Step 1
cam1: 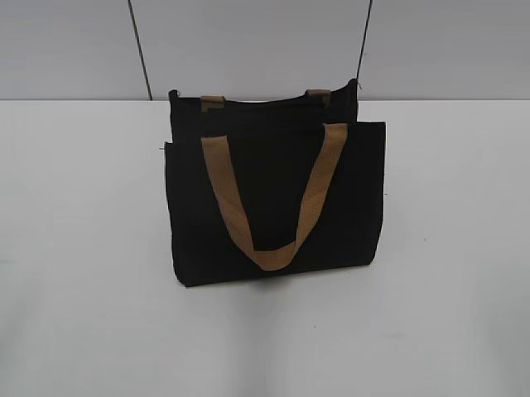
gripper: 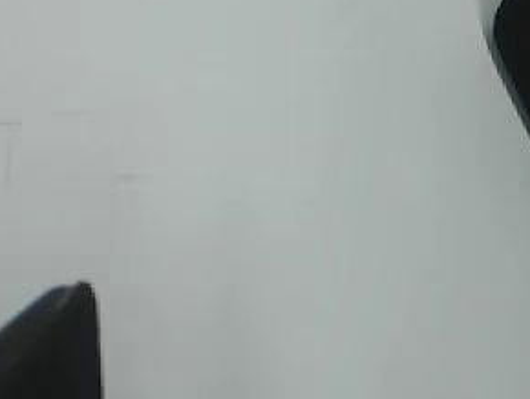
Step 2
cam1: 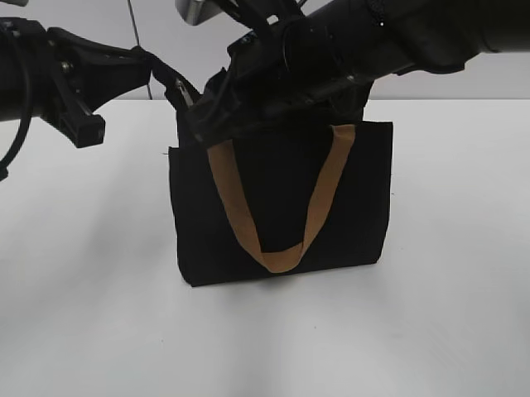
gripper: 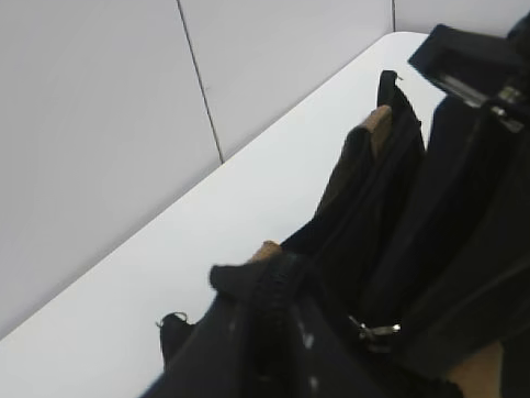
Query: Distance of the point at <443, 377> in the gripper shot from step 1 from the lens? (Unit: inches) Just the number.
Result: 12.9
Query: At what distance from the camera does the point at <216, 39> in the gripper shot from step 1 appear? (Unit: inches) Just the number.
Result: 16.5
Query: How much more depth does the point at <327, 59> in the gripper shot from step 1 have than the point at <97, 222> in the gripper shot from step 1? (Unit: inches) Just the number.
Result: 2.5
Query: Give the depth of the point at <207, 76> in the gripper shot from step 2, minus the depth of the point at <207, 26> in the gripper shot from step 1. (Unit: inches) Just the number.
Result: 5.1
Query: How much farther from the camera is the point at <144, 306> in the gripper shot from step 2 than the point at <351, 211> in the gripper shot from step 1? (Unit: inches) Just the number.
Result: 3.4
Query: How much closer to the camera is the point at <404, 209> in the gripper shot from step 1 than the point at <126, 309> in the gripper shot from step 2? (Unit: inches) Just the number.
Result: 3.3
